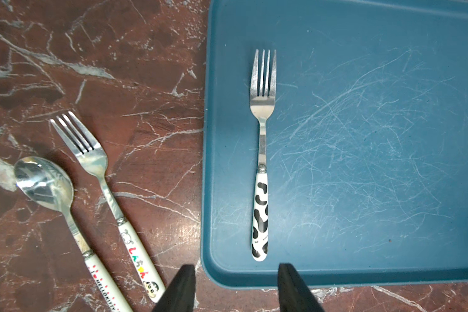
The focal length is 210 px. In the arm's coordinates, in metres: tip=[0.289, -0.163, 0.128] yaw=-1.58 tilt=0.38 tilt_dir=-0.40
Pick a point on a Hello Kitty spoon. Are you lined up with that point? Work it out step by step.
Hello Kitty spoon: at (42, 183)
Spot straight below the gripper: (218, 195)
Error right in the image ≈ -0.143 m
Error up in the image ≈ 0.019 m
Image right, in the arm's axes = (cos(yaw), sin(yaw)) = (cos(-1.58), sin(-1.58)) = (-0.009, -1.000)
Image up, in the arm's axes = (-sin(yaw), cos(yaw)) = (1.000, -0.009)
Move = error right × image right + error up × image up = -0.143 × (-0.009, -1.000) + 0.019 × (1.000, -0.009) = (0.020, 0.143) m
Goal = tip + move = (0.289, -0.163) + (0.020, 0.143) = (0.309, -0.020) m
Length of the move = √(0.020² + 0.143²) = 0.144 m
Lined up (within 0.02 m)? 0.144 ≥ 0.02, so no
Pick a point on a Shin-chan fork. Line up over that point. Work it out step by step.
Shin-chan fork: at (88, 154)
Spot straight below the gripper: (218, 195)
Error right in the image ≈ -0.114 m
Error up in the image ≈ 0.039 m
Image right, in the arm's axes = (cos(yaw), sin(yaw)) = (cos(-1.58), sin(-1.58)) = (-0.009, -1.000)
Image up, in the arm's axes = (-sin(yaw), cos(yaw)) = (1.000, -0.009)
Move = error right × image right + error up × image up = -0.114 × (-0.009, -1.000) + 0.039 × (1.000, -0.009) = (0.040, 0.114) m
Goal = tip + move = (0.289, -0.163) + (0.040, 0.114) = (0.329, -0.049) m
Length of the move = √(0.040² + 0.114²) = 0.121 m
Already lined up (within 0.02 m)? 0.121 ≥ 0.02, so no
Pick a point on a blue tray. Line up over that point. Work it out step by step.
Blue tray: at (391, 129)
Spot straight below the gripper: (218, 195)
Error right in the image ≈ 0.172 m
Error up in the image ≈ 0.059 m
Image right, in the arm's axes = (cos(yaw), sin(yaw)) = (cos(-1.58), sin(-1.58)) = (-0.009, -1.000)
Image up, in the arm's axes = (-sin(yaw), cos(yaw)) = (1.000, -0.009)
Move = error right × image right + error up × image up = 0.172 × (-0.009, -1.000) + 0.059 × (1.000, -0.009) = (0.057, -0.173) m
Goal = tip + move = (0.289, -0.163) + (0.057, -0.173) = (0.346, -0.336) m
Length of the move = √(0.057² + (-0.173)²) = 0.182 m
Already lined up (within 0.02 m)? 0.182 ≥ 0.02, so no
